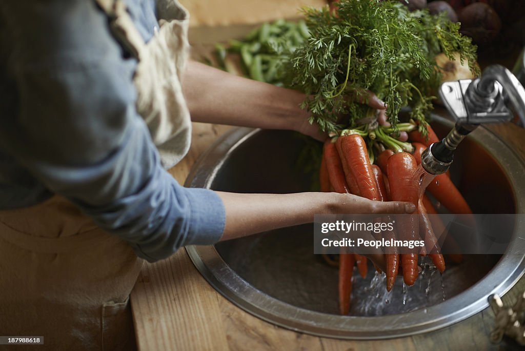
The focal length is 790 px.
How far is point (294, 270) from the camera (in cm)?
122.4
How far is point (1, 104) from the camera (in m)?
0.779
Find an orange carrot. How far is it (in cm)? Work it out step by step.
Pixel: (409, 194)
Edge pixels: (400, 152), (411, 285)
Span in pixels = sqrt((411 - 400)^2 + (285 - 152)^2) = 133 px
Physical span: about 18.0 cm
Depth = focal length * physical span / span in pixels = 790 * 18.0 / 133 = 106.9 cm
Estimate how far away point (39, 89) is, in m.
0.743
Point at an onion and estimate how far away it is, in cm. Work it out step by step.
Pixel: (453, 67)
Edge pixels: (436, 61), (473, 75)
Span in pixels = sqrt((473 - 436)^2 + (75 - 61)^2) = 40 px
Physical span: about 6.2 cm
Depth = focal length * physical span / span in pixels = 790 * 6.2 / 40 = 122.5 cm
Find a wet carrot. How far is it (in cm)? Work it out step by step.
Pixel: (344, 258)
Edge pixels: (328, 140), (347, 313)
Span in pixels = sqrt((347 - 328)^2 + (313 - 140)^2) = 174 px
Physical span: about 25.1 cm
Depth = focal length * physical span / span in pixels = 790 * 25.1 / 174 = 114.0 cm
